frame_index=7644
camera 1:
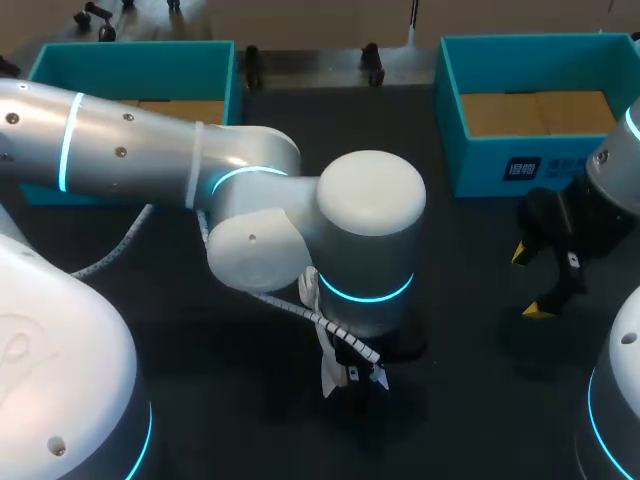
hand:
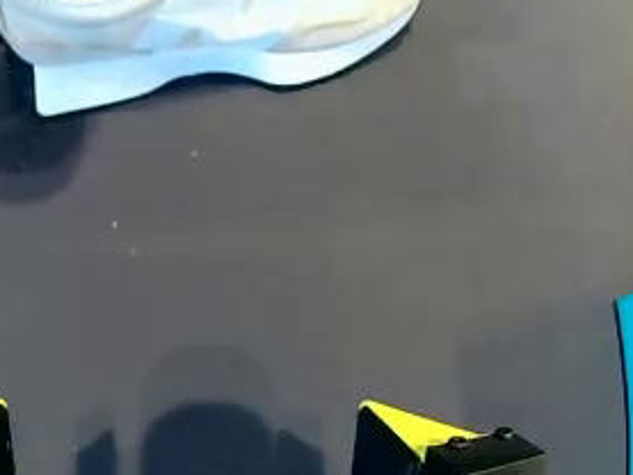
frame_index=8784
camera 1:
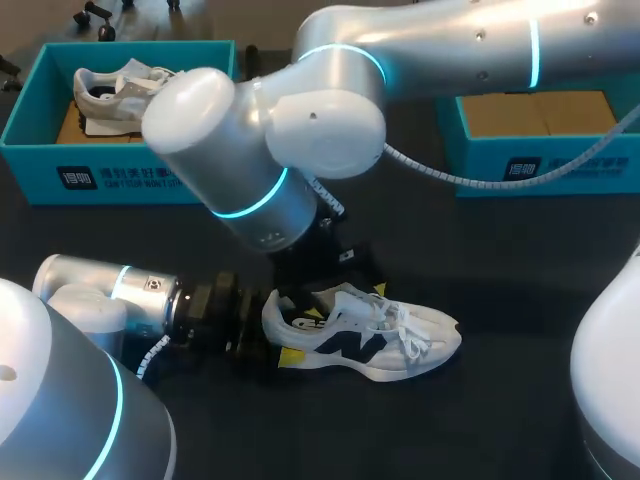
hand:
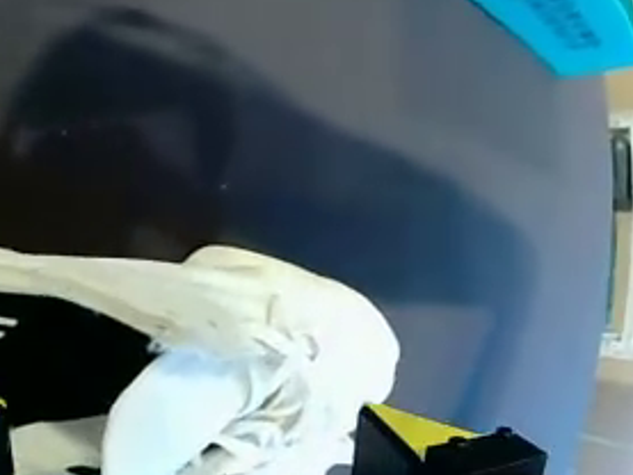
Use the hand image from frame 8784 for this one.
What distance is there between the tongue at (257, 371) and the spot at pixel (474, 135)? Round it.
0.33m.

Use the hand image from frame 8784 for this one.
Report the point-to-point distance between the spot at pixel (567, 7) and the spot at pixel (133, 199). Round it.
0.45m.

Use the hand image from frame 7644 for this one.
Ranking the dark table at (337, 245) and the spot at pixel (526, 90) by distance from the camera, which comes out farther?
The spot at pixel (526, 90).

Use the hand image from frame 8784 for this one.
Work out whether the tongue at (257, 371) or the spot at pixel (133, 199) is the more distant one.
The spot at pixel (133, 199).

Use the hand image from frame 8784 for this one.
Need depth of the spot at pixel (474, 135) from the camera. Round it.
0.40m.

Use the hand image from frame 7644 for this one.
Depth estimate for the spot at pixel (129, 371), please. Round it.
0.23m.

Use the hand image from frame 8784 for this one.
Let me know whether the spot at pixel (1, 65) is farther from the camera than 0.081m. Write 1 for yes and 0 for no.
1

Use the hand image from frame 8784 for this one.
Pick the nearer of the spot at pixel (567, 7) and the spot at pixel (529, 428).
The spot at pixel (567, 7).

